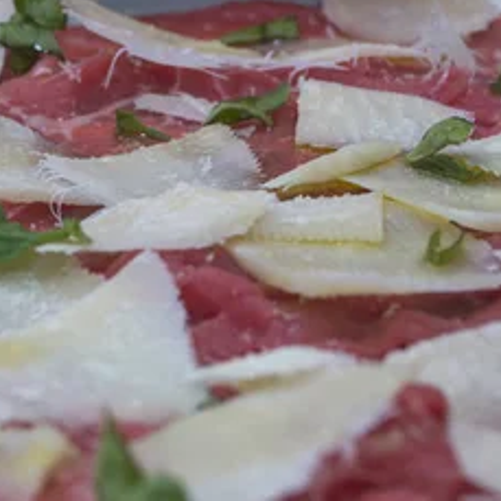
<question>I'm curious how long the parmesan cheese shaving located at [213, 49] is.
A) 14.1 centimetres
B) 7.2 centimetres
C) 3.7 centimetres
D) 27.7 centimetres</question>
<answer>B</answer>
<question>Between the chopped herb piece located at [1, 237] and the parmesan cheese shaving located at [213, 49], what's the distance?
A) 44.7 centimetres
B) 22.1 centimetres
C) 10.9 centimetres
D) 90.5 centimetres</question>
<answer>C</answer>
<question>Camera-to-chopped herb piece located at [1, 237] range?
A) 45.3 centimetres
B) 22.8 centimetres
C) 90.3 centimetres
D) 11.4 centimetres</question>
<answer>A</answer>
